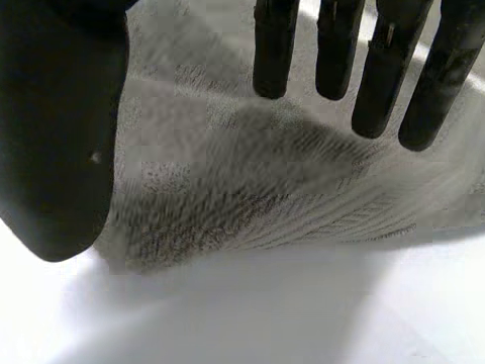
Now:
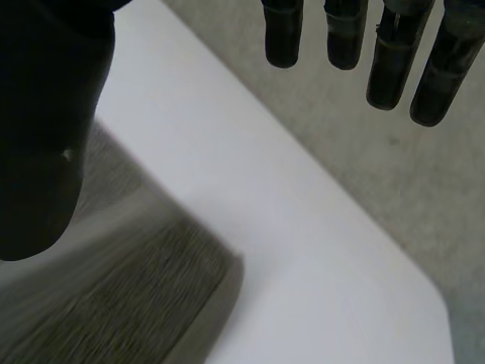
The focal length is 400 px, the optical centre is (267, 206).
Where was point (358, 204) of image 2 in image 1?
out of view
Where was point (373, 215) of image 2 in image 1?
out of view
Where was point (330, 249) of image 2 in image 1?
out of view
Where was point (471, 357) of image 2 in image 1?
out of view
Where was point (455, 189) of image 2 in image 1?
out of view
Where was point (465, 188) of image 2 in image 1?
out of view
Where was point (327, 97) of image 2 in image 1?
out of view
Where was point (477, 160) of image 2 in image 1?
out of view
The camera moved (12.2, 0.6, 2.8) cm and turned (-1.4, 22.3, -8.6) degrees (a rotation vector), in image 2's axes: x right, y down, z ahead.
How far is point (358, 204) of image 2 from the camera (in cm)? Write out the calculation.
In image 1: out of view, so can't triangulate
Depth ≈ 63.3 cm
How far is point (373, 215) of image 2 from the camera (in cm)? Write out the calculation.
In image 1: out of view, so can't triangulate
Depth ≈ 63.4 cm
